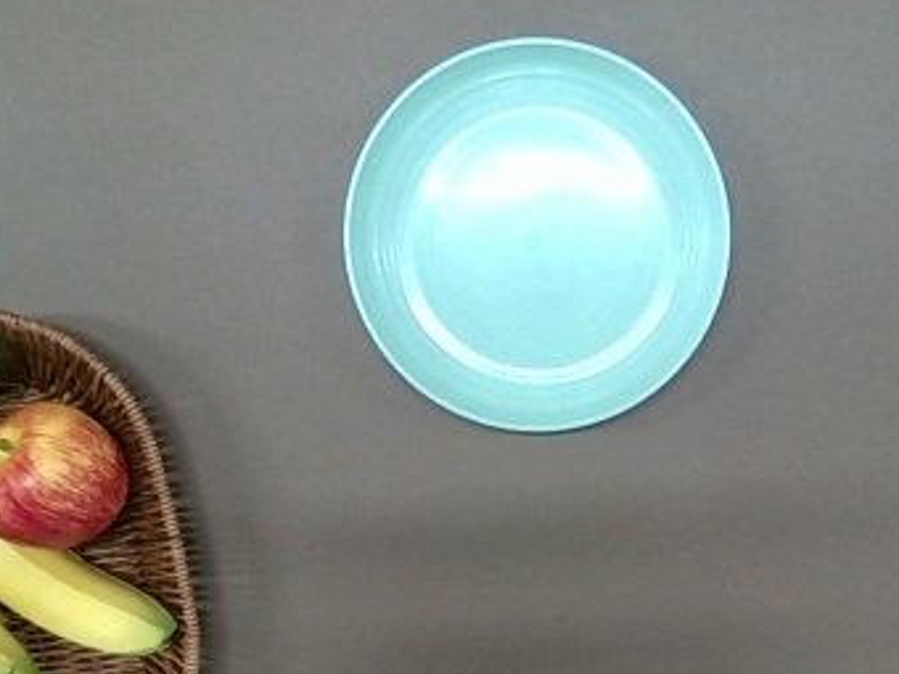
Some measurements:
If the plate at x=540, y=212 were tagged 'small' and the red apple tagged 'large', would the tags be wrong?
yes
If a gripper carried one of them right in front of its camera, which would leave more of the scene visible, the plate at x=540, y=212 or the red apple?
the red apple
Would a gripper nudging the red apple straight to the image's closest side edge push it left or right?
left
